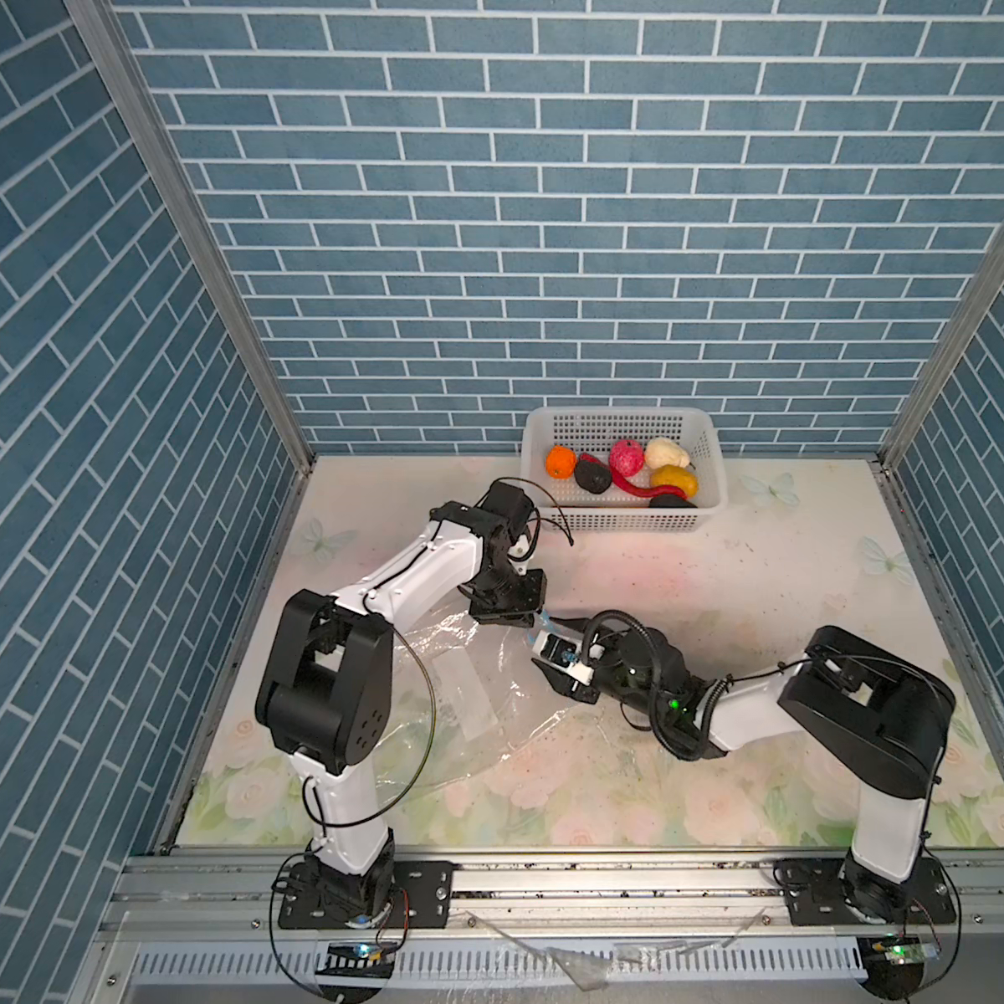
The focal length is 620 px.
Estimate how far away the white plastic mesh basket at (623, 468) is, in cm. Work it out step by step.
True span: about 24.2 cm
Endpoints: (623, 406), (623, 530)
Span in pixels = 530 - 406 = 124 px
Distance from the camera = focal length * true span / span in pixels = 620 * 24.2 / 124 = 121.0 cm
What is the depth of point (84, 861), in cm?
70.6
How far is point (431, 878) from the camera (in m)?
0.761
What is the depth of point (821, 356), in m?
1.093
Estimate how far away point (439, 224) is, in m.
0.909
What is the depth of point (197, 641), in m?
0.924
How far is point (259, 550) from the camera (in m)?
1.129
